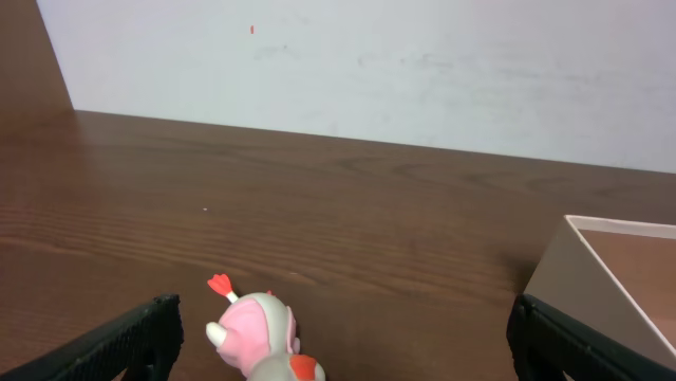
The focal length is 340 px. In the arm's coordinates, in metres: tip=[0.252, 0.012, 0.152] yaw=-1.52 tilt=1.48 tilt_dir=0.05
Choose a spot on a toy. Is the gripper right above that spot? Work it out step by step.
Toy: pixel (259, 338)
Going straight down, the gripper lands: below the picture
Error right in the picture ~ -0.041 m
Error up in the picture ~ 0.074 m
Picture right, in the arm's axes = (cos(yaw), sin(yaw)) = (cos(-1.52), sin(-1.52)) = (0.051, -0.999)
Picture up, in the arm's axes = (-sin(yaw), cos(yaw)) = (0.999, 0.051)
Move = error right * picture right + error up * picture up = -0.041 * (0.051, -0.999) + 0.074 * (0.999, 0.051) = (0.072, 0.045) m
Target = tip + move = (0.252, 0.012) + (0.072, 0.045) = (0.324, 0.057) m
Distance to move = sqrt(0.072**2 + 0.045**2) = 0.085 m
Lined up (within 0.02 m)? 0.085 >= 0.02, so no
